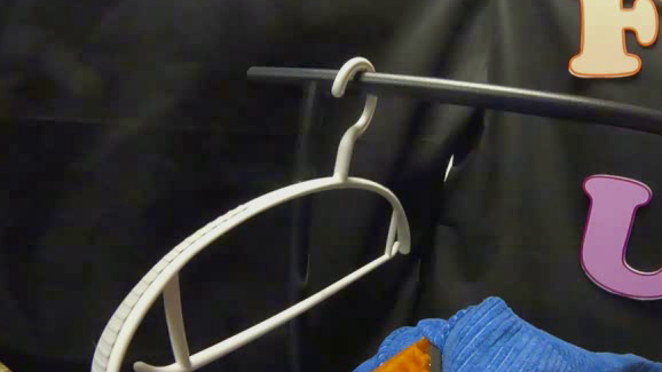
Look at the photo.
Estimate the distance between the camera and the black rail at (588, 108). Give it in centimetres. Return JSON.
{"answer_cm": 17.2}
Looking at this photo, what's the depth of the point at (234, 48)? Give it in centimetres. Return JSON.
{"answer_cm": 43.7}
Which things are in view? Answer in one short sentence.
There is a white hanger, a dark rod, a black backdrop, a blue fabric item, an orange object and two colorful letters.
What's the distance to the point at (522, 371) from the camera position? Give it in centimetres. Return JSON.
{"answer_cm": 9.3}
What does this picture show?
A white hanger with nothing on it hangs from a dark rod in front of a black backdrop, with a blue fabric item below and colorful letters on the right.
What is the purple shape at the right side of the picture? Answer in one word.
Letter
